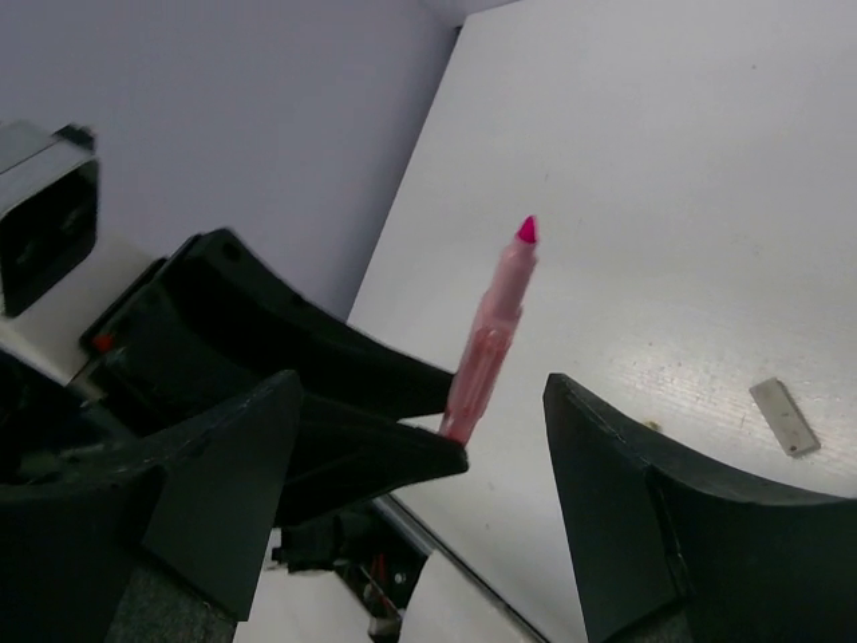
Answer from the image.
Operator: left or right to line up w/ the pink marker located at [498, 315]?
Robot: For the pink marker located at [498, 315], it's right.
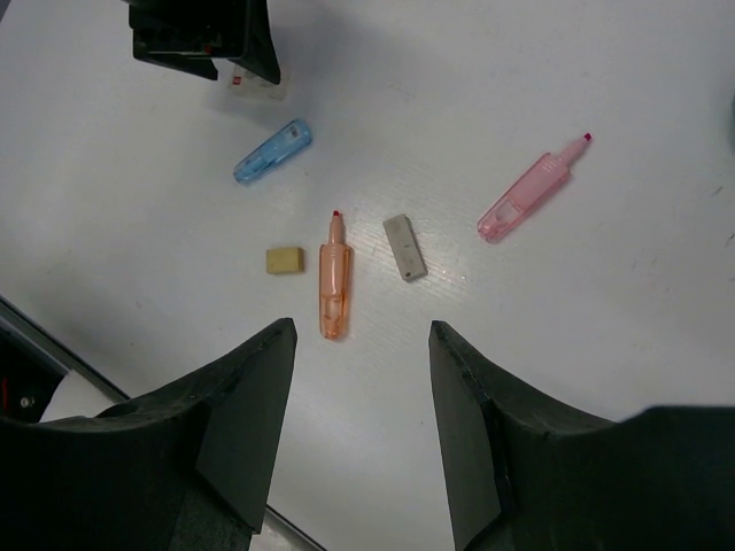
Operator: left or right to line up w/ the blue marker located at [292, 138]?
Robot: For the blue marker located at [292, 138], it's left.
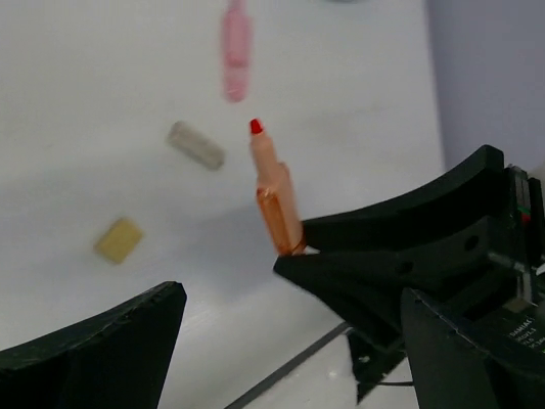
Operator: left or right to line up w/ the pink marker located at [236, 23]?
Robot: For the pink marker located at [236, 23], it's left.
